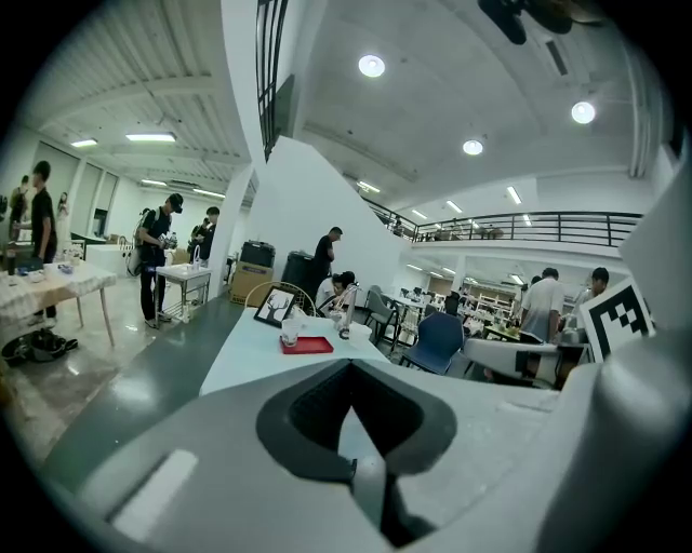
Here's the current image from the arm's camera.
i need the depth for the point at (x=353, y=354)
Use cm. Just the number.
63
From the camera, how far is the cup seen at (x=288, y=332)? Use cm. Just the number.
54
